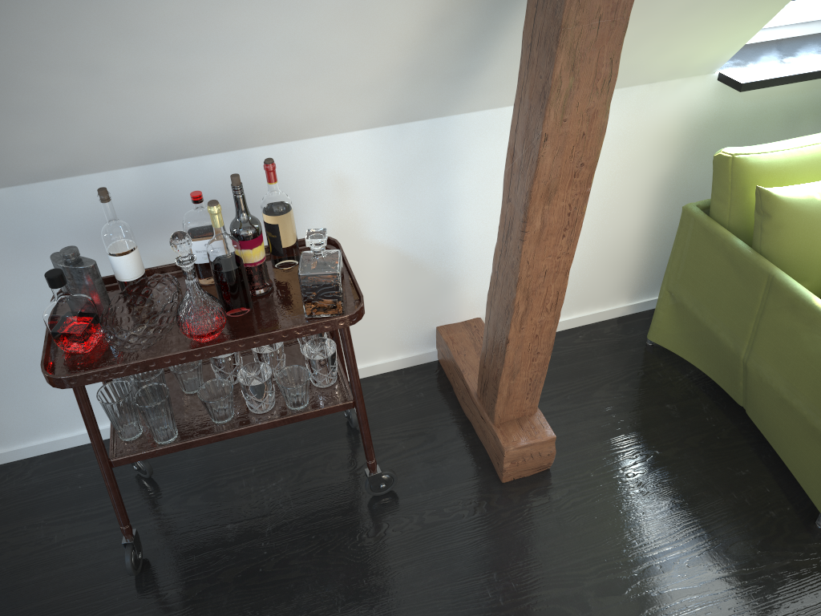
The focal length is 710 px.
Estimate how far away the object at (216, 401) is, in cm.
190.3
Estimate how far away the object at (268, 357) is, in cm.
202.6
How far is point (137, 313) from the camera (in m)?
1.672
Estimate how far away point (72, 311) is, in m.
1.611
